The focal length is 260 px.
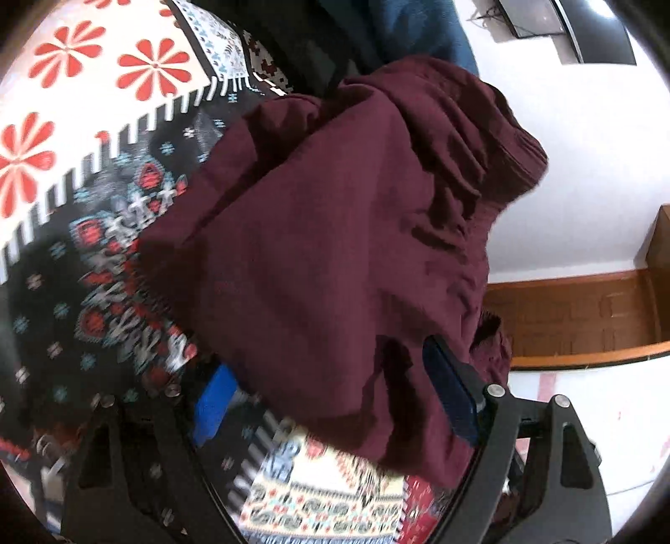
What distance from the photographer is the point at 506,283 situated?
6.358 ft

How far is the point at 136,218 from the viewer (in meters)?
0.080

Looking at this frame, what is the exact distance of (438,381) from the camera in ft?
0.296

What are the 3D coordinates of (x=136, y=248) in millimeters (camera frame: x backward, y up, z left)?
(-81, 9, 81)

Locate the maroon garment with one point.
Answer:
[335,218]

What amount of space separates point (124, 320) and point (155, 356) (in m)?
0.021

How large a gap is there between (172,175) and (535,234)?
213.6cm

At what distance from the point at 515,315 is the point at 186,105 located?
2.303 metres

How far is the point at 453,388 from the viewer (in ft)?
0.259

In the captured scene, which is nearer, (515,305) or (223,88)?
(223,88)

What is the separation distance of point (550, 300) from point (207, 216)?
2361 millimetres

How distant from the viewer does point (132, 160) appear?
2.87 inches

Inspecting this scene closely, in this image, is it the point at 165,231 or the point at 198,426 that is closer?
the point at 198,426

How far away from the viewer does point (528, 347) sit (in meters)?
1.489

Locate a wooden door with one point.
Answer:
(578,318)

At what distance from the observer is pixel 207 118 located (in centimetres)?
10.0

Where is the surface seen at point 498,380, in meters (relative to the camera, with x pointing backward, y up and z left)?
(-0.343, -0.186, -0.275)

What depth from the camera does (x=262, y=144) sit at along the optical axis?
0.371 feet

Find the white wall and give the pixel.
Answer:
(586, 168)

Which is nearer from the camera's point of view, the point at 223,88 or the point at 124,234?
the point at 124,234

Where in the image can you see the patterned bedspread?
(105, 272)
